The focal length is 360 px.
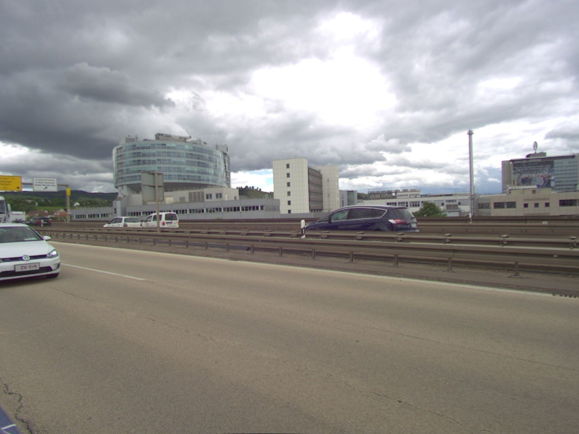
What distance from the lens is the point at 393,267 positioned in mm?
9454

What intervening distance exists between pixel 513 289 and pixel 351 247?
13.1 feet

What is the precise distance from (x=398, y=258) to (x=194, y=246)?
923 cm

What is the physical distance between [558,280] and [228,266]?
7.71 metres

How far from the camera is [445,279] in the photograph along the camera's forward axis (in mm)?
8147

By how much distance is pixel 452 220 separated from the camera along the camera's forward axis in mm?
11772

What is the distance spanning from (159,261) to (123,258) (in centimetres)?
194

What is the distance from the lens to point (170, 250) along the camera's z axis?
14673 millimetres

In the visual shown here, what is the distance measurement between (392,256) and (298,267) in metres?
2.71

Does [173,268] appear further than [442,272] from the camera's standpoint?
Yes

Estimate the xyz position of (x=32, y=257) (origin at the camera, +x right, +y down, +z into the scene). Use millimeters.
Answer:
(-6959, 1057, 9311)

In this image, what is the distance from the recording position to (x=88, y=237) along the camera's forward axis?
72.7 ft

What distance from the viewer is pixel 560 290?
22.7 ft

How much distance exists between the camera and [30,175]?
58.3 metres

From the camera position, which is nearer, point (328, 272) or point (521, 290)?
point (521, 290)

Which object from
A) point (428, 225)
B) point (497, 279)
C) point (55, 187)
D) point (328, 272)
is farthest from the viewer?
point (55, 187)

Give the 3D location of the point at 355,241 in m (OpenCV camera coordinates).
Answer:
(2.10, 0.75, 11.75)

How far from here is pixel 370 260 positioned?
1066 centimetres

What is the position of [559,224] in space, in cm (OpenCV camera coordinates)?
(1357, 35, 1922)

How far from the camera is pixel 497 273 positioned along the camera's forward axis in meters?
8.36

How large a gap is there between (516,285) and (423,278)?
172cm

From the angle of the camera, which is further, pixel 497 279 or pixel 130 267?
pixel 130 267

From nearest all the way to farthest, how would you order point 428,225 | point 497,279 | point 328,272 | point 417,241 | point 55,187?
point 497,279
point 328,272
point 417,241
point 428,225
point 55,187
